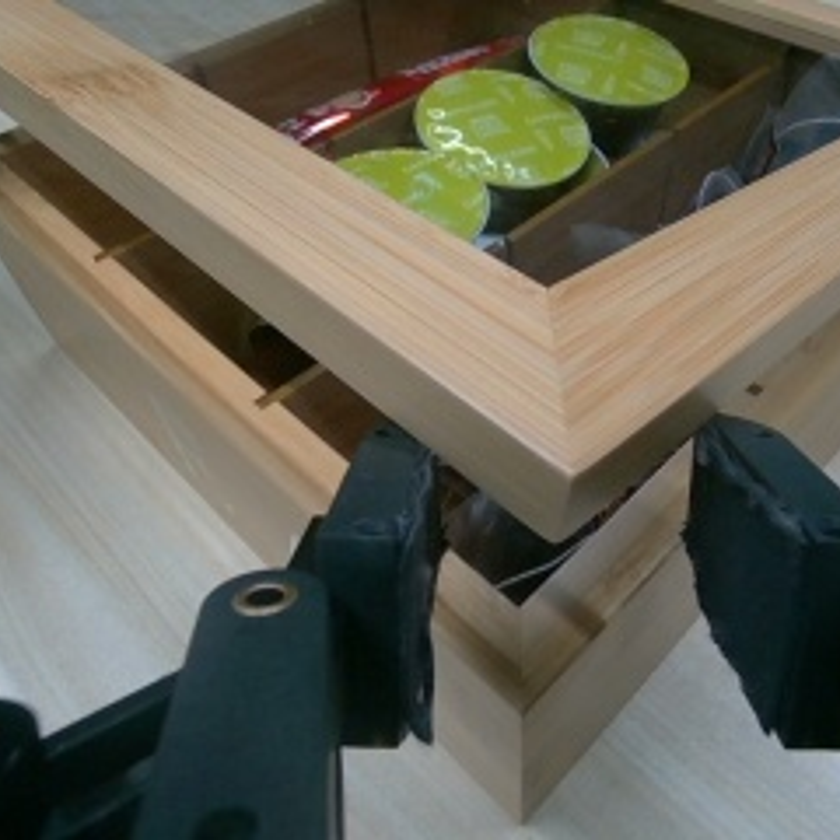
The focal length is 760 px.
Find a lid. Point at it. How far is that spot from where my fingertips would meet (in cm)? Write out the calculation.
Where the fingertips would meet: pixel (559, 463), depth ≈ 11.2 cm
Lid: pixel (600, 57), depth ≈ 24.6 cm
Ahead = object depth − fingertip depth = 24.6 − 11.2 = 13.4 cm
Right of the fingertips ≈ 2.4 cm
Down from the fingertips ≈ -12.4 cm
Total distance = √(ahead² + right² + down²) = √(13.4² + 2.4² + (-12.4)²) = 18.4 cm
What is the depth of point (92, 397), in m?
0.256
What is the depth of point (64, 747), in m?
0.059
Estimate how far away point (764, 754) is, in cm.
17.8
